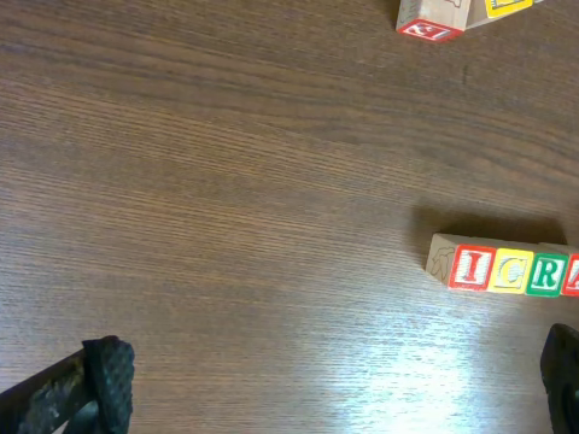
<question>Estimate the distance between the camera and the point at (x=59, y=332).</question>
<answer>The depth is 23.7cm.</answer>
<question>What distance separates the point at (x=320, y=305) from the camera?</question>
<answer>The point at (x=320, y=305) sits about 26.1cm away.</answer>
<question>Estimate the distance that separates the point at (x=138, y=232) and the point at (x=320, y=305).</question>
<answer>It's about 12.2cm.</answer>
<question>Estimate depth: the point at (x=204, y=81).</question>
<answer>It's about 22.1cm away.</answer>
